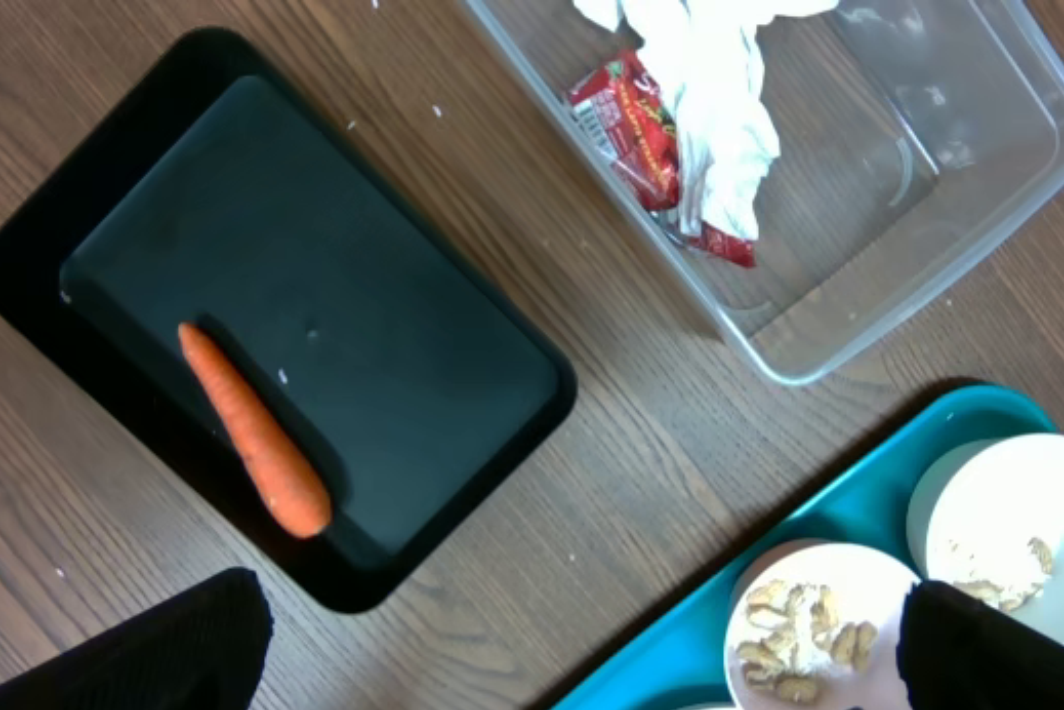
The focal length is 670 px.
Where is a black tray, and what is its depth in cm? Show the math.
Location: (76, 273)
Edge pixels: (86, 141), (465, 517)
Size in pixels = sqrt((465 - 86)^2 + (517 - 141)^2) = 534 px
True size ≈ 28.7 cm
Depth = focal length * true size / size in pixels = 670 * 28.7 / 534 = 36.0 cm
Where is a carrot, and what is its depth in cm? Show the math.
Location: (285, 479)
Edge pixels: (180, 323), (319, 531)
Size in pixels = sqrt((319 - 180)^2 + (531 - 323)^2) = 250 px
True size ≈ 13.9 cm
Depth = focal length * true size / size in pixels = 670 * 13.9 / 250 = 37.3 cm
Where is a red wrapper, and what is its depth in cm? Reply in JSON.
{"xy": [622, 115], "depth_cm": 34.9}
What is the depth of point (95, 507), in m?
0.384
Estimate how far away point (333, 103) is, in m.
0.369
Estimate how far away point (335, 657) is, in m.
0.397
